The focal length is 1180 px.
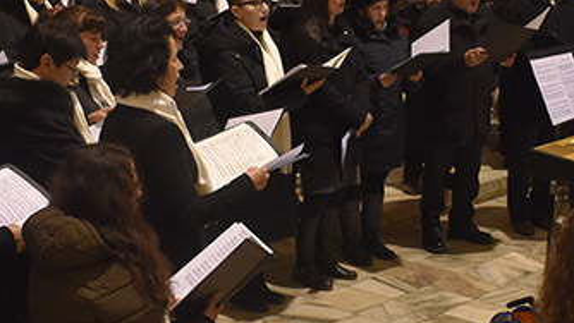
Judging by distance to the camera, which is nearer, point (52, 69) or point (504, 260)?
point (52, 69)

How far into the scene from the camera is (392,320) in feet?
20.3

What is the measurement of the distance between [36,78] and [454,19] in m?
3.48

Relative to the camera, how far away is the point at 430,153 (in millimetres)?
7348

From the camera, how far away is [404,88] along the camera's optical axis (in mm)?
7491

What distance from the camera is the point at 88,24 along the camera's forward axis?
16.1 ft

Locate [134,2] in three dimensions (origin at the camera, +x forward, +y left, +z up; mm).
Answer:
(6958, 899, 938)

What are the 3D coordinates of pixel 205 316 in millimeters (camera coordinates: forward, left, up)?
(3593, 251, -478)

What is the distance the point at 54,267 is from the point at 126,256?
7.9 inches

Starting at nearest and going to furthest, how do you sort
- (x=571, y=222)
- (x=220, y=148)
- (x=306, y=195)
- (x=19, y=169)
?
(x=571, y=222), (x=19, y=169), (x=220, y=148), (x=306, y=195)

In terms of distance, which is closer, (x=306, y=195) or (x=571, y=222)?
(x=571, y=222)

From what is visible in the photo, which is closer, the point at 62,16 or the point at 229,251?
the point at 229,251

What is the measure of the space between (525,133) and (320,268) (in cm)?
179

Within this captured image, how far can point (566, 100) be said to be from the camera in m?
6.91

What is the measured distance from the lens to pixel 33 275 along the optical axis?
3333mm

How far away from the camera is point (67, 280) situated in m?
3.20

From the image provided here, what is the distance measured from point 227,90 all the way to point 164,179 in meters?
1.70

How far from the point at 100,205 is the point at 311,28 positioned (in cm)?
336

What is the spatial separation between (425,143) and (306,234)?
3.92ft

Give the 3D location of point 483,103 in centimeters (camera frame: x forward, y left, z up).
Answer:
(727, -120, 35)

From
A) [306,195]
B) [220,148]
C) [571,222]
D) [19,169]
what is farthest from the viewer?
[306,195]

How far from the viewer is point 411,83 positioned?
7.37 meters

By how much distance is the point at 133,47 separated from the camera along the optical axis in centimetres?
451
